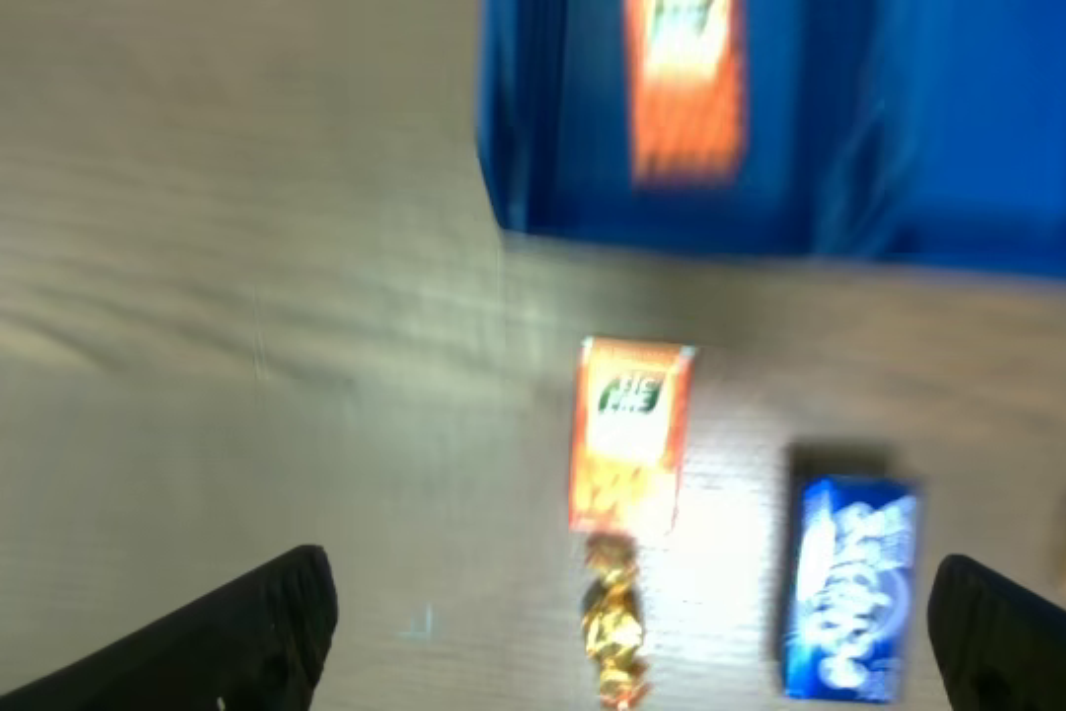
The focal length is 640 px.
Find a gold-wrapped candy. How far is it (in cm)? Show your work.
Position in the image: (612, 605)
Endpoints: (582, 625), (643, 618)
Apparent size = sqrt((643 - 582)**2 + (625 - 618)**2) = 61 px
Actual size ~ 2.3 cm
Distance = focal length * actual size / apparent size = 640 * 2.3 / 61 = 24.1 cm
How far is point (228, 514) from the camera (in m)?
0.25
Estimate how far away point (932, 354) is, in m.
0.24
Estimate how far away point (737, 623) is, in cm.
24.3
